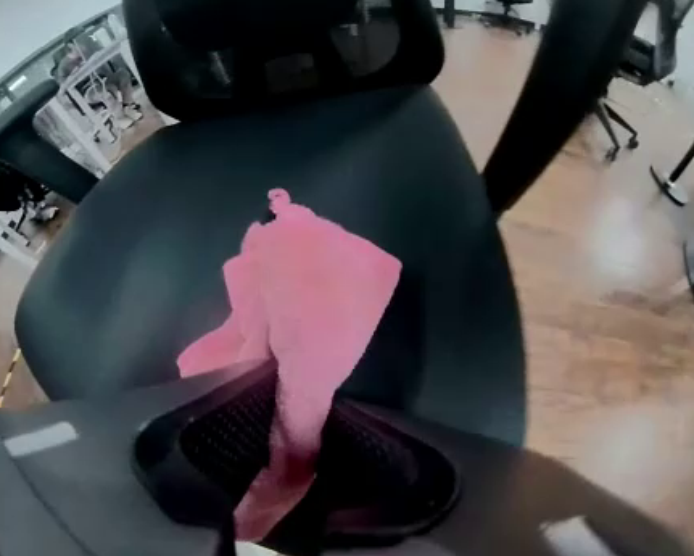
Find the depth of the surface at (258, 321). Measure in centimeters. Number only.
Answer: 11.0
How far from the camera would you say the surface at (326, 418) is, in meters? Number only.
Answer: 0.097
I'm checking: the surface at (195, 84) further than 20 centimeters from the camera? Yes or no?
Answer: Yes.
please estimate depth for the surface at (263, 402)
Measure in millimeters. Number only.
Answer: 89
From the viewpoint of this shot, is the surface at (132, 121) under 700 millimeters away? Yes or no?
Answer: No.
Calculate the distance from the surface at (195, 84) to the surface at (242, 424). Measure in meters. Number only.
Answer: 0.409
